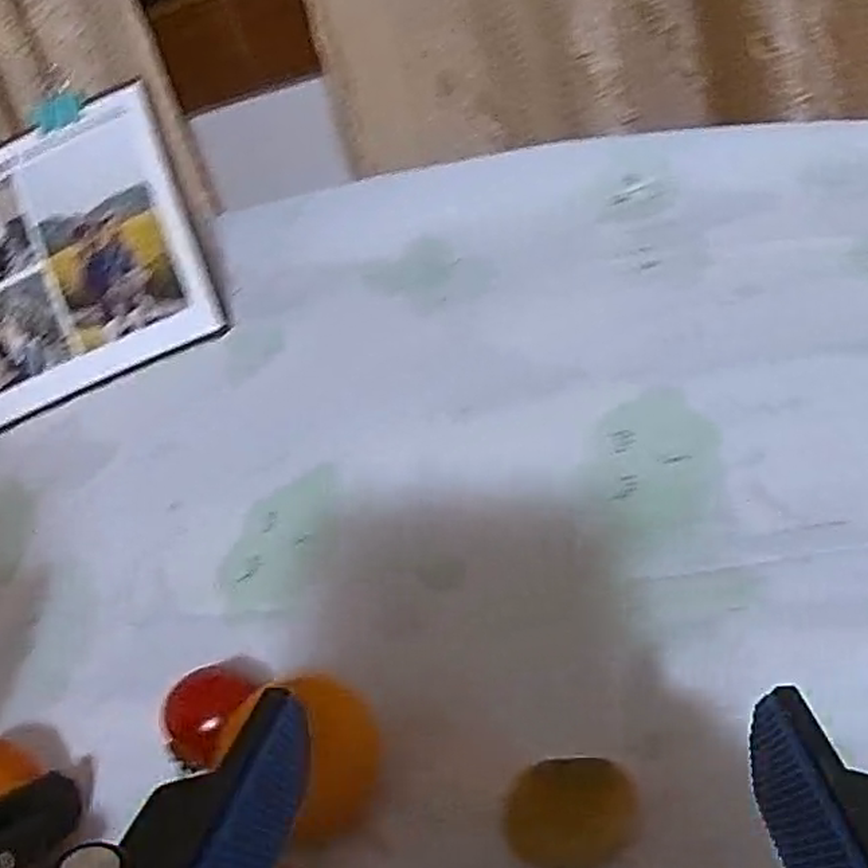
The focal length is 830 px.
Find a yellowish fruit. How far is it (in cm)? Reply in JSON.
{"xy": [573, 810], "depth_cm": 15.9}
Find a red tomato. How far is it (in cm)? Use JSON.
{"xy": [199, 702], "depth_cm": 19.4}
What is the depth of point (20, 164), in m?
0.35
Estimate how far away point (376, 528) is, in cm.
26.4
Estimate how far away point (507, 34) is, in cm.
58.9
